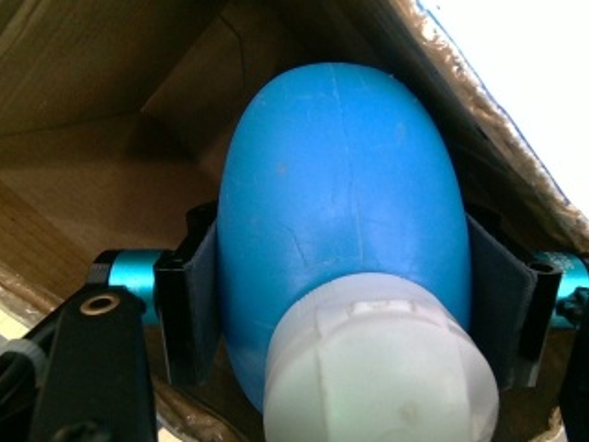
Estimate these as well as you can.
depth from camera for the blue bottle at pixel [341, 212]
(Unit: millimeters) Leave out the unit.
79
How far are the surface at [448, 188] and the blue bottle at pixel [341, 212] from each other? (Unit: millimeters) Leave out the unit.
26
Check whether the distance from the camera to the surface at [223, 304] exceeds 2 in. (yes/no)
yes
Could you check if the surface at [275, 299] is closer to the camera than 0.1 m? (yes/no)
yes
